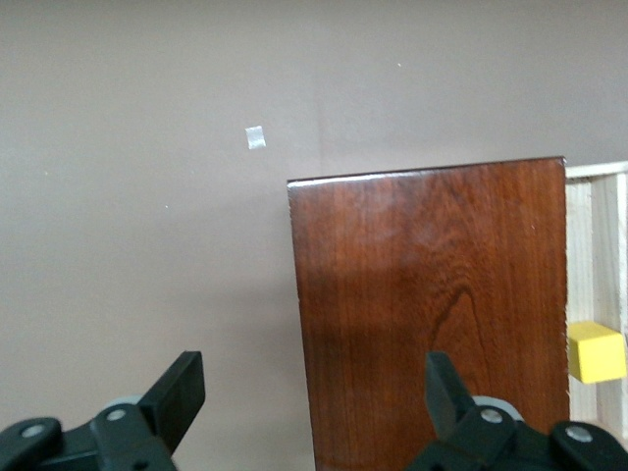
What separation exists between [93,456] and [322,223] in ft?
0.88

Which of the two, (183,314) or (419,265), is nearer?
(419,265)

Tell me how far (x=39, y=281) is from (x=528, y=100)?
0.77m

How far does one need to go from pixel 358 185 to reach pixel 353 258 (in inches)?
2.64

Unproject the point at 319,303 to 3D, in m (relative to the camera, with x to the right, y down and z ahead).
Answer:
(0.002, 0.060, 0.360)

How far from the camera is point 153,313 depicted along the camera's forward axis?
57.9 centimetres

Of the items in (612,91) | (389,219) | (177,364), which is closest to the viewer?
(177,364)

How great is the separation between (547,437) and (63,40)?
0.69 meters

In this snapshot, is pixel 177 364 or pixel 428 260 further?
pixel 428 260

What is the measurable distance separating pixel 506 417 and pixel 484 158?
511mm

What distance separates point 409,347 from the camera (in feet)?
1.19

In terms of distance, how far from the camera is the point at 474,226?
0.35 m

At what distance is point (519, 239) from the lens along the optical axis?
35.2 centimetres

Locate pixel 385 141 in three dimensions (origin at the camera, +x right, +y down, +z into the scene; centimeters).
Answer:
(9.8, -14.1, 54.7)

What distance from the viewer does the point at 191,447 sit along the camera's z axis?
600 mm

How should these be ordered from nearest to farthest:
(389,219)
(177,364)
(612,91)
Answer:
(177,364) → (389,219) → (612,91)

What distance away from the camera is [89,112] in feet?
1.80

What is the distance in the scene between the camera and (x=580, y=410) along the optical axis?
479 mm

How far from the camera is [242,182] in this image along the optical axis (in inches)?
21.88

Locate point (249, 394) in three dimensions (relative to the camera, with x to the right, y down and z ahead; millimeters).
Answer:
(-105, 241, 589)

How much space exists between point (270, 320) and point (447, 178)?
13.69 inches

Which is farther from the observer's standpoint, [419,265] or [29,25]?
[29,25]

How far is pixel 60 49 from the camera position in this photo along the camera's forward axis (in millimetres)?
539
